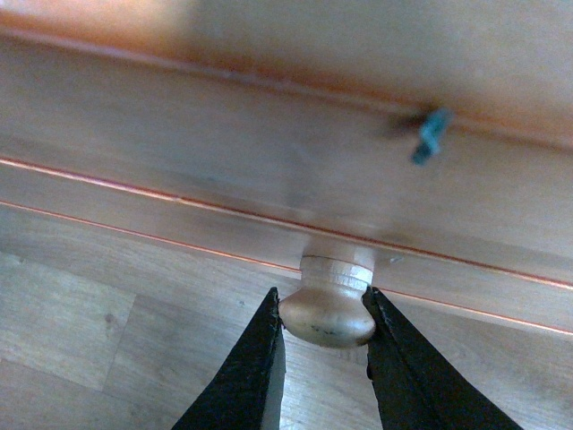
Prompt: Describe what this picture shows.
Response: A close-up view of a pale wooden surface with long horizontal edges, a small teal mark or bit near the top right, and a dark two-fingered gripper at a rounded metallic-looking knob.

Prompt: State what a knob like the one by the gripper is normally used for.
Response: Pulling something open or closed

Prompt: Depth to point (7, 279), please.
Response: About 42.2 cm.

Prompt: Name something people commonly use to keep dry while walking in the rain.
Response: An umbrella

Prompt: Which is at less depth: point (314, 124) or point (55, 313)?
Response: Point (314, 124).

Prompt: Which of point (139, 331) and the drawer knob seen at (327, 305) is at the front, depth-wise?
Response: The drawer knob seen at (327, 305).

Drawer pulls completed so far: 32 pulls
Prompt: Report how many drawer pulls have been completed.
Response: 32 pulls

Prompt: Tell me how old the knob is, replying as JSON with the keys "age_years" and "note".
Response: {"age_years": null, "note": "The photo can't show the knob's age."}

